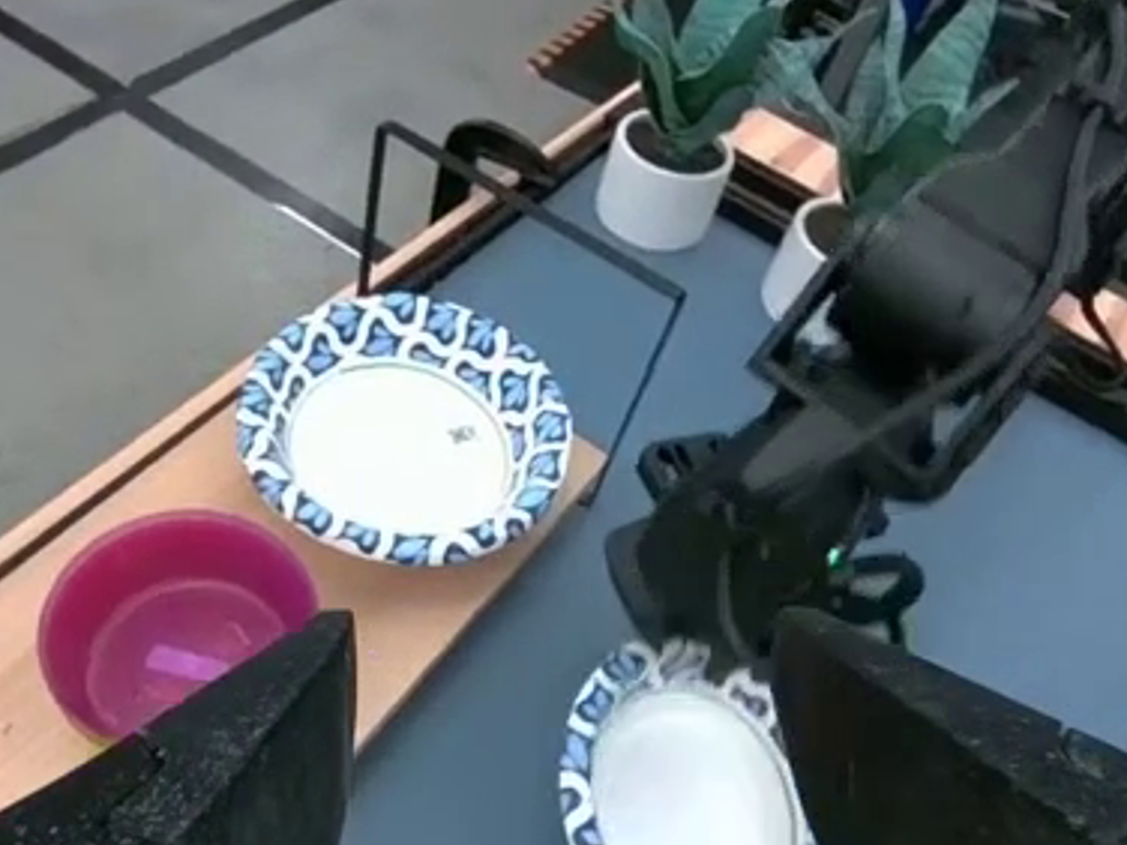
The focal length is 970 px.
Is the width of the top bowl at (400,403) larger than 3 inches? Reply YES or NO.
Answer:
YES
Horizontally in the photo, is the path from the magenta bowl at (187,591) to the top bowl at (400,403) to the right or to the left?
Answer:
Right
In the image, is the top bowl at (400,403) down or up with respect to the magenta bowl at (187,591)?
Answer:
Up
